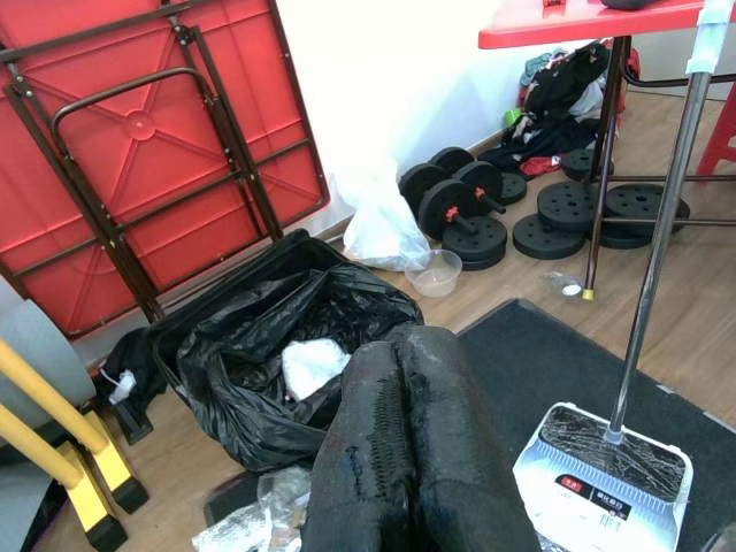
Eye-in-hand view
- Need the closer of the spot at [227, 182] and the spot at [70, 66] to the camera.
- the spot at [70, 66]
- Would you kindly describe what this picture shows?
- The picture shows a cluttered room with a wooden-looking floor, where a dark gripper reaches in near an open black bag, with weights, a dustpan, red tables and a pile of clothes around it.
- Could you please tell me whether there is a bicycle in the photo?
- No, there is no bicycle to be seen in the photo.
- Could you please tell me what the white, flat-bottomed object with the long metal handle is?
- It is a dustpan.
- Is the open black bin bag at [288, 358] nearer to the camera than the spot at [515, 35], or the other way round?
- the spot at [515, 35]
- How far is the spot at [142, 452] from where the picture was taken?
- 105.2 centimetres
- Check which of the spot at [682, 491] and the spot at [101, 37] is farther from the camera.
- the spot at [101, 37]
